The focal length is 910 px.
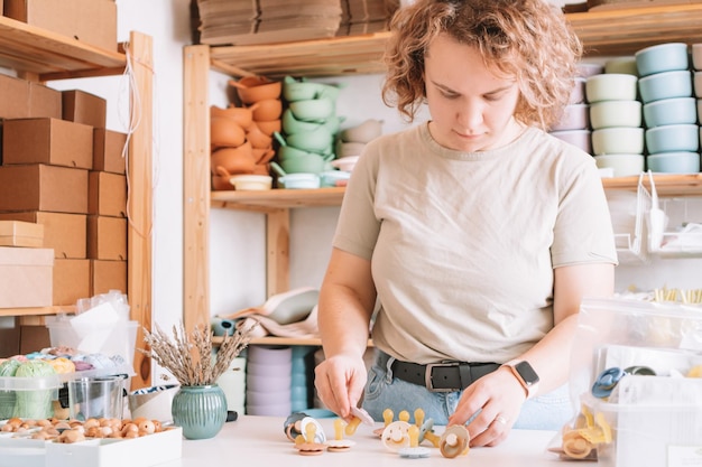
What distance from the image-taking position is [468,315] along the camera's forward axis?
4.66 ft

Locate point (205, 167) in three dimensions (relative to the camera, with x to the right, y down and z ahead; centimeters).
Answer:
(-44, -20, 277)

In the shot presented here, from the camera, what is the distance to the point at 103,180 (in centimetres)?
223

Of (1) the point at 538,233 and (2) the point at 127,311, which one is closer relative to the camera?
(1) the point at 538,233

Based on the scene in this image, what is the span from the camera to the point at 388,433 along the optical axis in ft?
3.91

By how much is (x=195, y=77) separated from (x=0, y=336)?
1036mm

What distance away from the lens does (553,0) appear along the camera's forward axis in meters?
2.80

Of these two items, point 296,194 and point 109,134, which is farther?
point 296,194

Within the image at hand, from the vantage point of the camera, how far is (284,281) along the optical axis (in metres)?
3.17

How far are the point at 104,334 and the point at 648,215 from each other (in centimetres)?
141

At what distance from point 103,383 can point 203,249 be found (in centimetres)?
149

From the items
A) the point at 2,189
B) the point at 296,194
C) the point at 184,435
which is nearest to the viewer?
the point at 184,435

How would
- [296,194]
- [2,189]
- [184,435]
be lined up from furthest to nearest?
1. [296,194]
2. [2,189]
3. [184,435]

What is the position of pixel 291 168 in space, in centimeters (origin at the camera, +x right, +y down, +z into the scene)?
(-19, -20, 283)

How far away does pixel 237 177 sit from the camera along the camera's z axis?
2750 millimetres

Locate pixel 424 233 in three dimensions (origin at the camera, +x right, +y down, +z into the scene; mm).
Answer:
(119, 0, 1470)

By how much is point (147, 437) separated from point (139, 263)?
4.19 feet

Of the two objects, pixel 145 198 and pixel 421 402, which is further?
pixel 145 198

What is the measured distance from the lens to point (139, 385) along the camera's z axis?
232 cm

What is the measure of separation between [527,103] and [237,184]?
1.48 metres

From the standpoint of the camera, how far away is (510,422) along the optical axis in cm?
119

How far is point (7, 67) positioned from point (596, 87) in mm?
1542

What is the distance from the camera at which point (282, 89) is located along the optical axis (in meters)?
2.98
